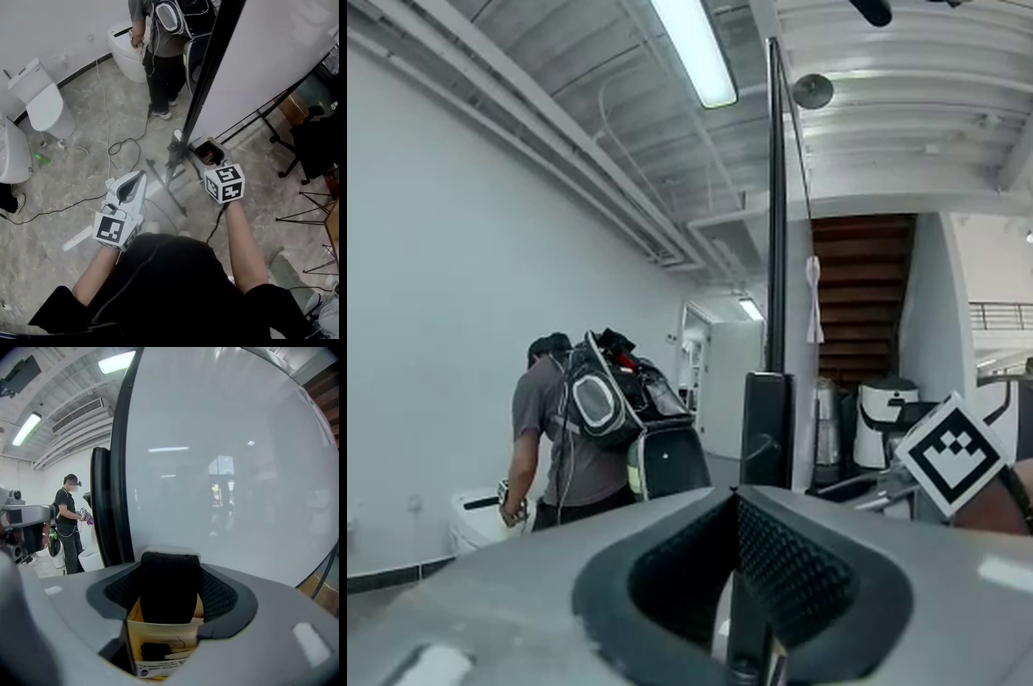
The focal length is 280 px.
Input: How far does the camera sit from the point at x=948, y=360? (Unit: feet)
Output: approx. 5.3 feet
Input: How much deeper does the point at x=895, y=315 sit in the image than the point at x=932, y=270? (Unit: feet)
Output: approx. 2.6 feet
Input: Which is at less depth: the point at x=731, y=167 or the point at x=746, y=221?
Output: the point at x=731, y=167
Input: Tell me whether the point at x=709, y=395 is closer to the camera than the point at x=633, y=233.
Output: no
